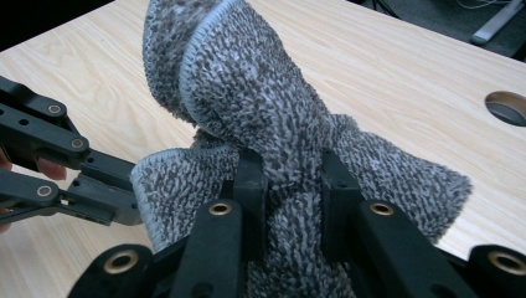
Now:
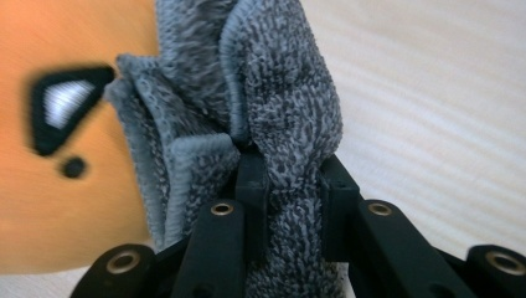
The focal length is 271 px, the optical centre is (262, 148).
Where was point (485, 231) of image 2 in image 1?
out of view
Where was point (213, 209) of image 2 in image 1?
on the gripper
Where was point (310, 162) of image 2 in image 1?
moved
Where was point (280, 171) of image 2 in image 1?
moved
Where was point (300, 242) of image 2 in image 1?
moved
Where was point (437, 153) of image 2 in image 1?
out of view
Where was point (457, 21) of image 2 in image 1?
out of view
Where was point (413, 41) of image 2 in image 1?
out of view
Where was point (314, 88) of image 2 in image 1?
moved
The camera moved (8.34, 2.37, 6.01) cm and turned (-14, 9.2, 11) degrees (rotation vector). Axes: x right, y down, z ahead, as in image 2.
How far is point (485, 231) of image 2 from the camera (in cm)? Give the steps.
In image 1: out of view, so can't triangulate
Estimated depth ~ 14.5 cm
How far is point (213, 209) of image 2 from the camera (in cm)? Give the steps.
In image 1: it moves with the camera, so can't triangulate
Estimated depth ~ 7.0 cm
